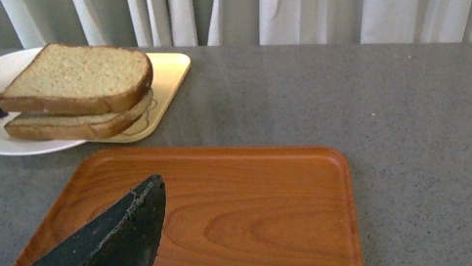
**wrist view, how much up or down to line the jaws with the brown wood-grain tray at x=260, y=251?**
down by 227 mm

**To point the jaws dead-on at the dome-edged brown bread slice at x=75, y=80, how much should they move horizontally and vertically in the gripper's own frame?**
left by 259 mm, down by 133 mm

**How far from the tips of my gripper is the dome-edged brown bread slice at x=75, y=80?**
430 mm

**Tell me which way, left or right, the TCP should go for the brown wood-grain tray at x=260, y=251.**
left

